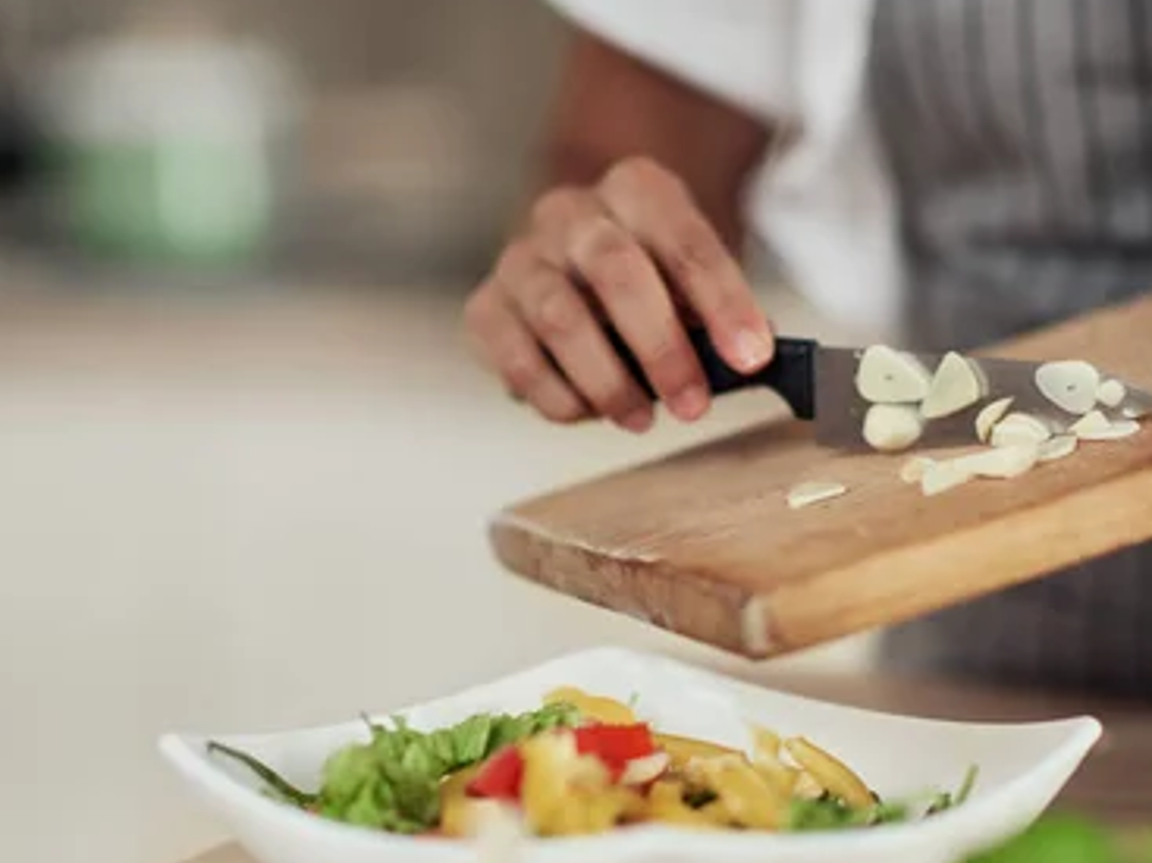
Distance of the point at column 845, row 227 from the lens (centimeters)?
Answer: Around 164.9cm.
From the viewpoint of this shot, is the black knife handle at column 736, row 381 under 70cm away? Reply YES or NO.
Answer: NO.
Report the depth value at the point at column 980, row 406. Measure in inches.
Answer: Around 47.4in.
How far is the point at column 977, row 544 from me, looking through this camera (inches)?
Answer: Around 42.8in.
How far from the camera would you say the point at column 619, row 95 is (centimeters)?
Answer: Around 166.3cm.
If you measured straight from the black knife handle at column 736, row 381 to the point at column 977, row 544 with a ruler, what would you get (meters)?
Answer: Around 0.192m.
